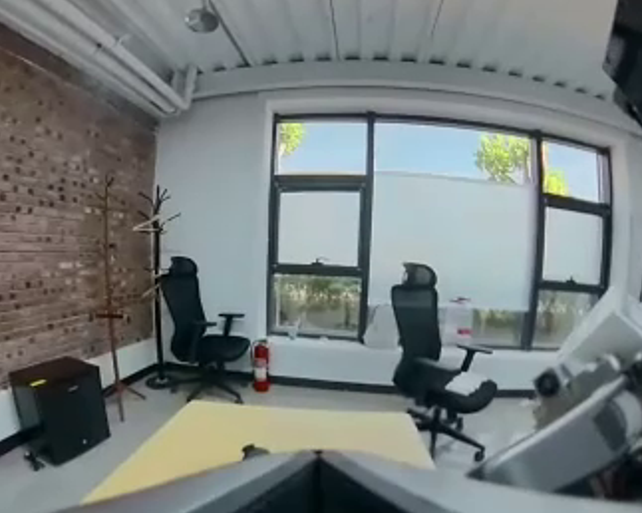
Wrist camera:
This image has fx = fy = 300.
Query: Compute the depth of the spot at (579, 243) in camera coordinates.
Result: 2.36 m.
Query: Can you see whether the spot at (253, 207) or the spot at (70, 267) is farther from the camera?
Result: The spot at (253, 207).
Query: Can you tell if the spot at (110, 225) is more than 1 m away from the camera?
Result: Yep.
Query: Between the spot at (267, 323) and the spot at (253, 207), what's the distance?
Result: 1.06 m.
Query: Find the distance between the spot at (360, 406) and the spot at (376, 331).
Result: 0.66 m.
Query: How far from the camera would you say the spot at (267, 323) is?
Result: 2.70 m.
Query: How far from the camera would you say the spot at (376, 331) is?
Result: 2.50 m.
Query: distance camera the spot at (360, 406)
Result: 2.12 m.
